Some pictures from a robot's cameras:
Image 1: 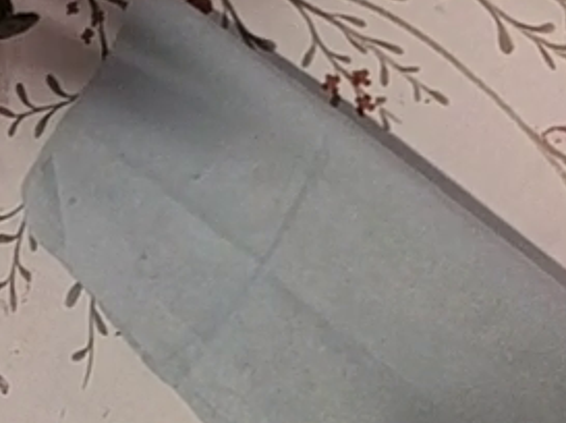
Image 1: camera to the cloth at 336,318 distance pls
About 13.8 cm

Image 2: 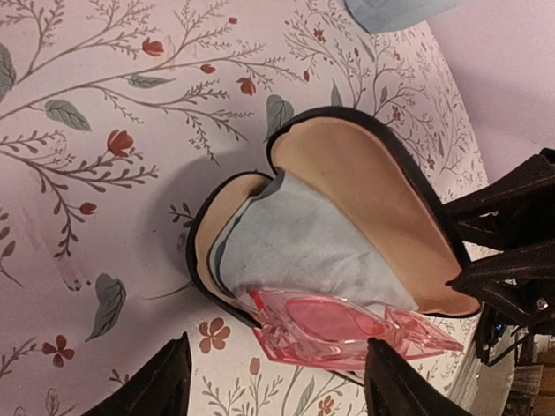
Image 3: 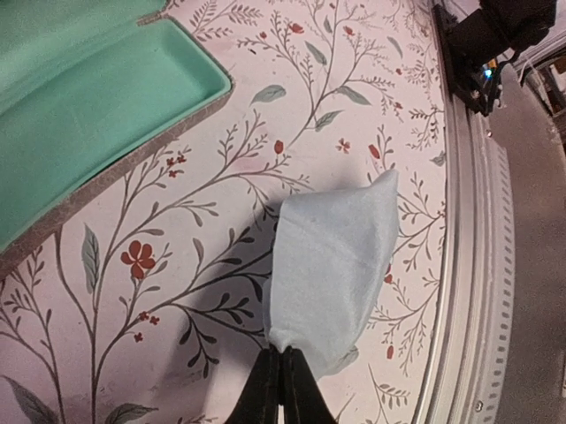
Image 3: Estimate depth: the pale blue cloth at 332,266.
About 11.7 cm

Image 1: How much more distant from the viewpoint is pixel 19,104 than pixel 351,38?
About 3.4 cm

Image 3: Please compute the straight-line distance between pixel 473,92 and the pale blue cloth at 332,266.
About 28.9 cm

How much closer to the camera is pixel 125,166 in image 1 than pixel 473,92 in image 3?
11.1 cm

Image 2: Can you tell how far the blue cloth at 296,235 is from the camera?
About 13.9 cm

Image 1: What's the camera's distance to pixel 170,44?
About 15.8 cm

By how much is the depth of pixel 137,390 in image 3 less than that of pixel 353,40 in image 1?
4.0 cm

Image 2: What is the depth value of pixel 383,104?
About 24.7 cm

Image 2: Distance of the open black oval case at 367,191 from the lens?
About 12.2 cm

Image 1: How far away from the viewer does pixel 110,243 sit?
About 16.0 cm

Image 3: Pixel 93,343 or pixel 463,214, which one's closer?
Pixel 93,343

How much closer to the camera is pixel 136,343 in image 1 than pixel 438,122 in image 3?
8.4 cm

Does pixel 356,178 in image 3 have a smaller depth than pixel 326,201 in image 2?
Nope

